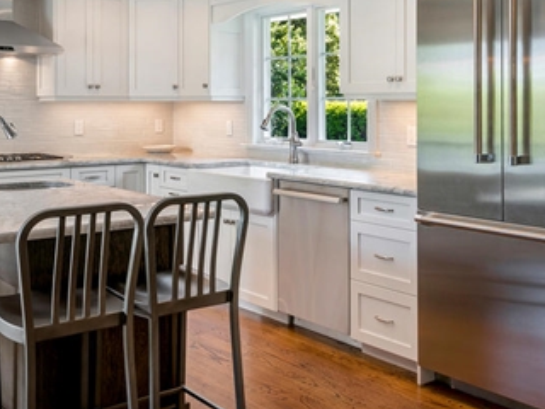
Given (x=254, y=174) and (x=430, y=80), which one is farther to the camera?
(x=254, y=174)

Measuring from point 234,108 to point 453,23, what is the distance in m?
2.85

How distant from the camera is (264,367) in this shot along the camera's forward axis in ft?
13.2

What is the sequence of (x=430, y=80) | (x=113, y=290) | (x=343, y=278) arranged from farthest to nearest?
1. (x=343, y=278)
2. (x=430, y=80)
3. (x=113, y=290)

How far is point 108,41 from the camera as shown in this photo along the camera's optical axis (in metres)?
5.89

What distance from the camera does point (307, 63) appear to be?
534 centimetres

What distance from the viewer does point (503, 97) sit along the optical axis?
10.6 feet

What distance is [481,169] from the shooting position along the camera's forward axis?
334cm

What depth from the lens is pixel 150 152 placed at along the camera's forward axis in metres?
6.22

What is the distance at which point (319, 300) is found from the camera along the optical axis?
172 inches

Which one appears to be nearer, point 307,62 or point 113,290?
point 113,290

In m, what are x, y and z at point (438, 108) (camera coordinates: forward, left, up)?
(3.48, -0.74, 0.44)

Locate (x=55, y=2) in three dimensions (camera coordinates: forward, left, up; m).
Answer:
(5.64, 1.62, 1.51)

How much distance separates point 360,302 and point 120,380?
4.80 ft

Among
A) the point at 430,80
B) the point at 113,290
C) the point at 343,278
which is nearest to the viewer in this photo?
the point at 113,290

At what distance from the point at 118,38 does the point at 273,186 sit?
2.18 metres

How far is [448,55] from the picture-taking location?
3.41 meters

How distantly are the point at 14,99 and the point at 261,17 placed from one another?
1.97 meters

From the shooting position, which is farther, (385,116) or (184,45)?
(184,45)

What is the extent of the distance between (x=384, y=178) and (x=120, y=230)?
1637 millimetres

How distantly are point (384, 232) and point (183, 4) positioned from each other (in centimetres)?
295

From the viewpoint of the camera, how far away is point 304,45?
547 centimetres

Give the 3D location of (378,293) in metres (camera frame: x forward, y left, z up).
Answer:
(3.99, -0.53, -0.43)
